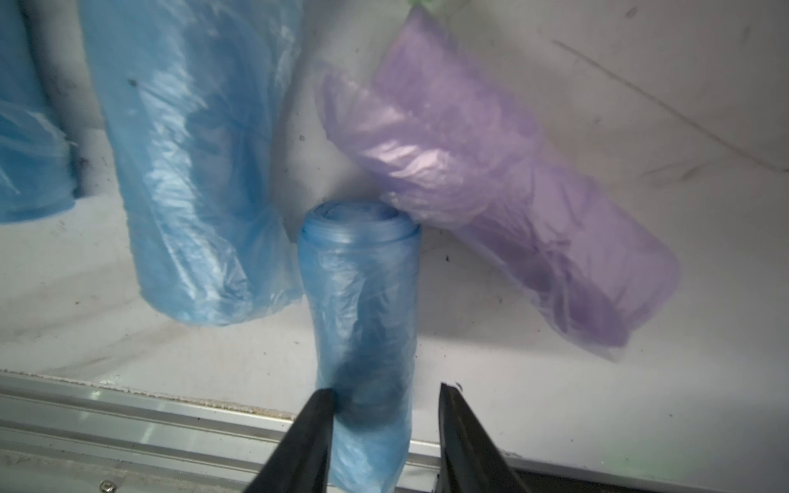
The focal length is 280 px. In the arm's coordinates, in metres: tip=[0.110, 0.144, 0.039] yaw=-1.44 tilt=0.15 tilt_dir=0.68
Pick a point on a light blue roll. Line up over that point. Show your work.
Light blue roll: pixel (190, 64)
Where the gripper would land: (386, 404)
Error right in the picture ~ -0.044 m
Error up in the picture ~ 0.095 m
Picture right, in the arm's axes = (cos(yaw), sin(yaw)) = (cos(-1.44), sin(-1.44)) = (0.130, -0.991)
Picture up, in the arm's axes = (-sin(yaw), cos(yaw)) = (0.991, 0.130)
Move = error right * picture right + error up * picture up = -0.044 * (0.130, -0.991) + 0.095 * (0.991, 0.130) = (0.088, 0.056) m
New position = tip + move = (0.110, 0.144) + (0.088, 0.056) = (0.198, 0.200) m
Distance to move = sqrt(0.088**2 + 0.056**2) = 0.104 m
Lined up before moving (within 0.02 m)? 0.104 >= 0.02, so no
